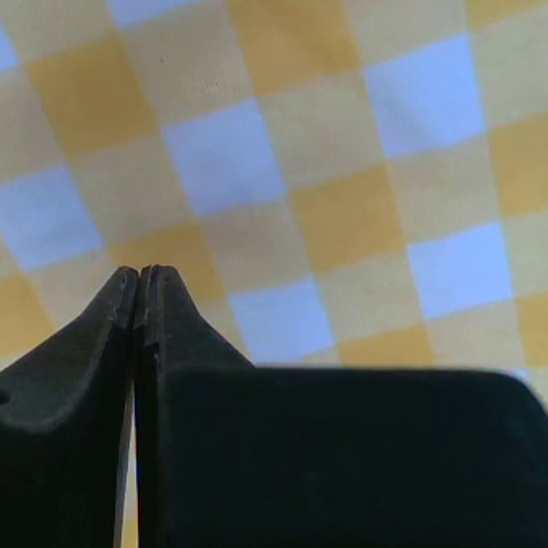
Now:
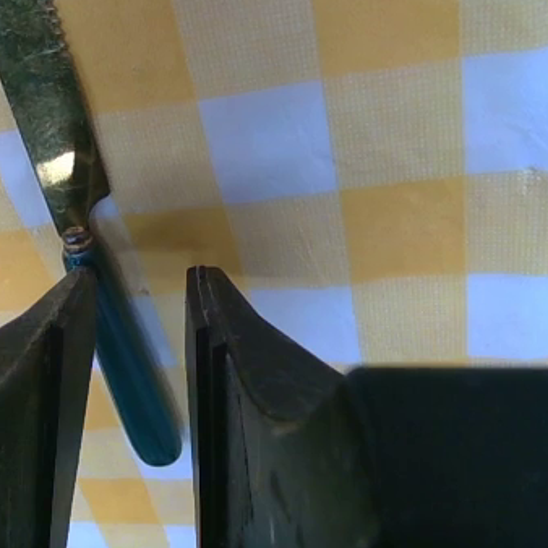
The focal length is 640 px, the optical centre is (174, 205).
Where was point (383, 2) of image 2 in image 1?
[91, 98]
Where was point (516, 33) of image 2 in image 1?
[191, 106]
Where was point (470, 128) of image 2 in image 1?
[185, 181]
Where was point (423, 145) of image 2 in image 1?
[156, 198]
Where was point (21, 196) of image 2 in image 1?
out of view
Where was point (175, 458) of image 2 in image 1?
hidden
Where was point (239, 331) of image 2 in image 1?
on the gripper
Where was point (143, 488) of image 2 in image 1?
out of view
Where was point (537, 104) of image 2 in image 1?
[225, 155]
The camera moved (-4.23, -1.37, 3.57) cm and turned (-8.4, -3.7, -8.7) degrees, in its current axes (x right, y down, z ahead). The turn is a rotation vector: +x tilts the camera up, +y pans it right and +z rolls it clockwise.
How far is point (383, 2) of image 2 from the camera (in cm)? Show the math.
In image 1: (91, 98)
Lens distortion: small
With the camera's turn undone = (91, 98) rotated by (8.4, 3.7, 8.7) degrees = (155, -9)
Parallax in x = 155 - 383 = -228 px
Pixels from centre = 155 - 174 = -19 px
Depth = (focal length × move right - pixels from centre × move ahead) / parallax = (640 × (-4.23) - (-19) × 3.57) / (-228) = (-2707.2 - (-67.83)) / (-228) = -2639.37 / (-228) = 11.6 cm
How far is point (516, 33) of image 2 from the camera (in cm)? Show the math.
In image 1: (191, 106)
Lens distortion: small
With the camera's turn undone = (191, 106) rotated by (8.4, 3.7, 8.7) degrees = (256, 14)
Parallax in x = 256 - 516 = -260 px
Pixels from centre = 256 - 174 = 82 px
Depth = (focal length × move right - pixels from centre × move ahead) / parallax = (640 × (-4.23) - 82 × 3.57) / (-260) = (-2707.2 - 292.74) / (-260) = -2999.94 / (-260) = 11.5 cm
